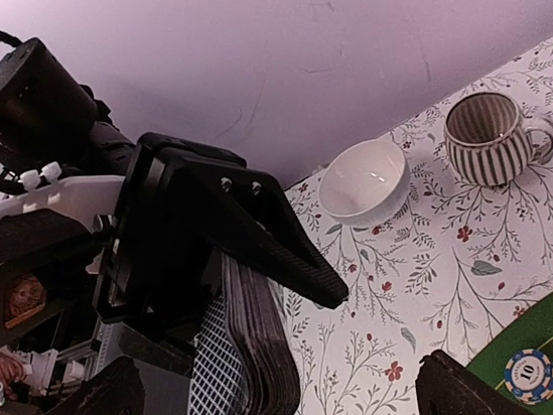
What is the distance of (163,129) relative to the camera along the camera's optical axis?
1.912ft

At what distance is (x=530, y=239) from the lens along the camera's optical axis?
0.276 meters

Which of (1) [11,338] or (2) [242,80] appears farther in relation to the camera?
(2) [242,80]

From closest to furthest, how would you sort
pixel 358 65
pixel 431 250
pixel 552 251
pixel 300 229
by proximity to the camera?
pixel 300 229 < pixel 552 251 < pixel 431 250 < pixel 358 65

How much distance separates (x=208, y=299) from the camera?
0.596 feet

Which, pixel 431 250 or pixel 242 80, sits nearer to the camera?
pixel 431 250

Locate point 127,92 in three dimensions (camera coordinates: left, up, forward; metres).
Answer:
(0.255, 0.196, 0.528)

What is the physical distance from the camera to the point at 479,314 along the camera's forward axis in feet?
0.897

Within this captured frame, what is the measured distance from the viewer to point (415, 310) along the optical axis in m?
0.322

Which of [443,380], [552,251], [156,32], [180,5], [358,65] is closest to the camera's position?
[443,380]

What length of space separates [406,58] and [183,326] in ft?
1.674

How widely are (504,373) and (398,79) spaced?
455 millimetres

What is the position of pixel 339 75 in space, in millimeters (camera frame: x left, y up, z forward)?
(-101, 211, 515)

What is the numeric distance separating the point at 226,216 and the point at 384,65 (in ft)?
1.579

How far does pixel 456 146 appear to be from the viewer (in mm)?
317

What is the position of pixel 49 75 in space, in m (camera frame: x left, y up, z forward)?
(0.115, 0.067, 0.140)

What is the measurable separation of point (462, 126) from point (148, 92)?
1.566 feet

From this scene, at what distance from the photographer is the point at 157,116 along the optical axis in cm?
56.4

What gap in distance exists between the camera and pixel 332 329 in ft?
1.225

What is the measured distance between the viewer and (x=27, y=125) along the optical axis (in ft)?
0.454

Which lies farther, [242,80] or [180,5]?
[242,80]

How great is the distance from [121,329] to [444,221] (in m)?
0.344
